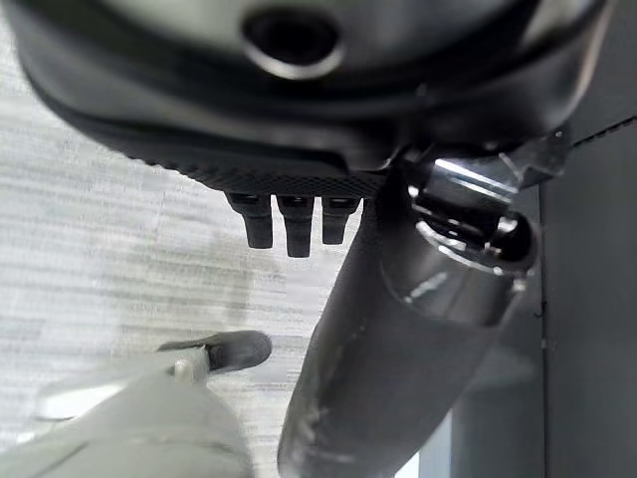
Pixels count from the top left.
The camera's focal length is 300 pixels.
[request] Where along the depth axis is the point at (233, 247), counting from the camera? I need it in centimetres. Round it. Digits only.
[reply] 60
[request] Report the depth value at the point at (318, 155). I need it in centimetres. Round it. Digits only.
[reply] 7
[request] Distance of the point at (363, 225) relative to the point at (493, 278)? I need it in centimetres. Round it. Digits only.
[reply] 3
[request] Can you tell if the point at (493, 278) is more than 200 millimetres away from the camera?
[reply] No.
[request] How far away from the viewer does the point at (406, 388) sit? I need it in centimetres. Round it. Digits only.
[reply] 8
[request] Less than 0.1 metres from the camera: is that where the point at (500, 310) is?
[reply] Yes.
